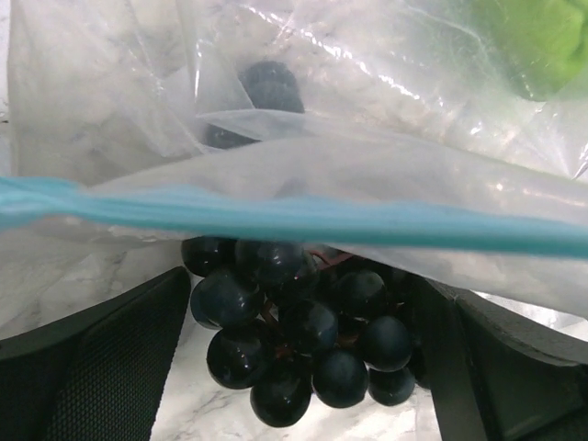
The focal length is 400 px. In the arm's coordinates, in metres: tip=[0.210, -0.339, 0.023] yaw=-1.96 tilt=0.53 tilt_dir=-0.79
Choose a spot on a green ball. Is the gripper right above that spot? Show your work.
Green ball: pixel (582, 43)
Spot straight below the gripper: (299, 274)
Error right in the image ≈ 0.111 m
Error up in the image ≈ 0.081 m
Image right, in the arm's axes = (cos(yaw), sin(yaw)) = (cos(-1.96), sin(-1.96)) = (-0.379, -0.925)
Image up, in the arm's axes = (-sin(yaw), cos(yaw)) = (0.925, -0.379)
Move = error right × image right + error up × image up = 0.111 × (-0.379, -0.925) + 0.081 × (0.925, -0.379) = (0.033, -0.133) m
Goal = tip + move = (0.210, -0.339) + (0.033, -0.133) = (0.243, -0.472) m
Distance to move = √(0.033² + (-0.133)²) = 0.137 m
Lined up (within 0.02 m)? 0.137 ≥ 0.02, so no
